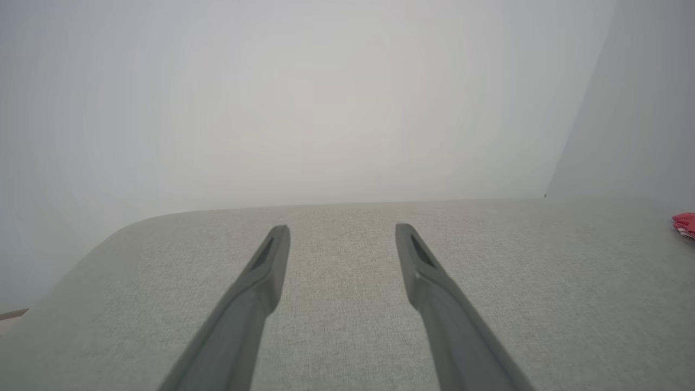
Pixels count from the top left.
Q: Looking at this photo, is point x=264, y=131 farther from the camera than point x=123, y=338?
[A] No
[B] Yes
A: B
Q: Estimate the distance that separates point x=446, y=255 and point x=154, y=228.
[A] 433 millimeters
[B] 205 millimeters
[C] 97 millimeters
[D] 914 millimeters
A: A
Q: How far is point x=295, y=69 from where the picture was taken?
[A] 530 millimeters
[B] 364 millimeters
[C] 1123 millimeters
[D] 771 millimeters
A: A
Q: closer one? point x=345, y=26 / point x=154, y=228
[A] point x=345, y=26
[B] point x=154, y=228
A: B
